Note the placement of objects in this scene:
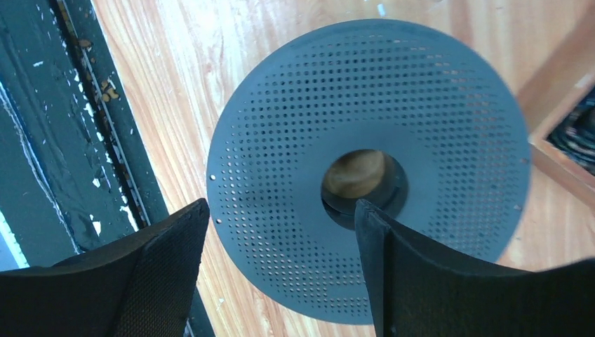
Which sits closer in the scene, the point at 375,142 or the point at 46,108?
the point at 375,142

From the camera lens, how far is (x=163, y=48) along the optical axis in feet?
0.771

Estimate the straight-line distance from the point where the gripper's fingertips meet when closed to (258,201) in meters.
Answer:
0.046

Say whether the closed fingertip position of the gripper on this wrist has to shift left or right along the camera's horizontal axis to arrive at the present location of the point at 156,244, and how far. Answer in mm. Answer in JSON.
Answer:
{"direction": "left", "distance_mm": 36}

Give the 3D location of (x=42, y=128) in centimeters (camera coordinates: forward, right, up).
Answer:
(25.6, -21.6, 3.3)

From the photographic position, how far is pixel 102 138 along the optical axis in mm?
258

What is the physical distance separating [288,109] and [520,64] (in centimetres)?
18.6

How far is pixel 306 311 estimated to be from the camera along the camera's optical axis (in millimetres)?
212

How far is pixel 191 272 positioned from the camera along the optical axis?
121 millimetres

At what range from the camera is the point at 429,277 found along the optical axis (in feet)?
0.226

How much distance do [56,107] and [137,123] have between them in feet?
0.230

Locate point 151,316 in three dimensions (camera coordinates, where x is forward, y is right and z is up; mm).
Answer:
(89, -42, -44)

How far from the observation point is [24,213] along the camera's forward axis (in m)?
0.274

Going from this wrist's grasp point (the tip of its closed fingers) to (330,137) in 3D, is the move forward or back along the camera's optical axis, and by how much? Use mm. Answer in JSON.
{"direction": "forward", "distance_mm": 31}

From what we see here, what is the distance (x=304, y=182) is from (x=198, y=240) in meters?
0.077

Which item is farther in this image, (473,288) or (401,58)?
(401,58)

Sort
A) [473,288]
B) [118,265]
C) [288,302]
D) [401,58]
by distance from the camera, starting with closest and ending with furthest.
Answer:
[473,288]
[118,265]
[401,58]
[288,302]

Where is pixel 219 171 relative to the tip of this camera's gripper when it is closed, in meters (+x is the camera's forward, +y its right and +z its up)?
(0.040, -0.041, 0.016)

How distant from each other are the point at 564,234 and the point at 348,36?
0.259 meters

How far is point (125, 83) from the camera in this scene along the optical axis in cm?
24.3

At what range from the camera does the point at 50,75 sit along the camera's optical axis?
244mm

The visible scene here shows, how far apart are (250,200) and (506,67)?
215 mm

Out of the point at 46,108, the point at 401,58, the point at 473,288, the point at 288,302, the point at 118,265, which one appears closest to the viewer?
the point at 473,288

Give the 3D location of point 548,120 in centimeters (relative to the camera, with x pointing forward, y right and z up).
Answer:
(18.9, 16.1, 2.9)

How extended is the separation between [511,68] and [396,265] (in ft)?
0.712

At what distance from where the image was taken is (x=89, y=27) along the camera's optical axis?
24.3 centimetres

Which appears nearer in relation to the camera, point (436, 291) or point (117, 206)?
point (436, 291)
